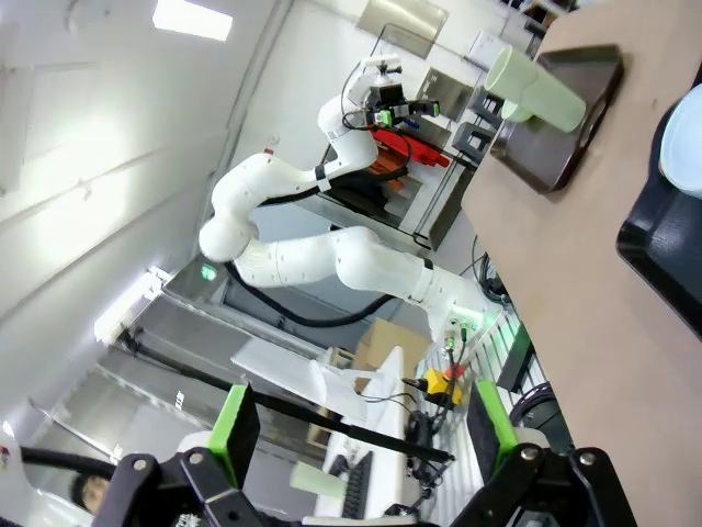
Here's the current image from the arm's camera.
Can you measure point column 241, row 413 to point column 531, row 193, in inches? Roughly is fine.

around 26 inches

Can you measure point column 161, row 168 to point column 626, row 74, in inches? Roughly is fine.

around 132 inches

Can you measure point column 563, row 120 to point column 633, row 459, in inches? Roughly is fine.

around 20 inches

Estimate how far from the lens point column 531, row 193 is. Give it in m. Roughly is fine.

around 0.66 metres

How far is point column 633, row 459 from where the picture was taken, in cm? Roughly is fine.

around 25 centimetres

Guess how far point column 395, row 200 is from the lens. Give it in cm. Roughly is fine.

around 451 centimetres

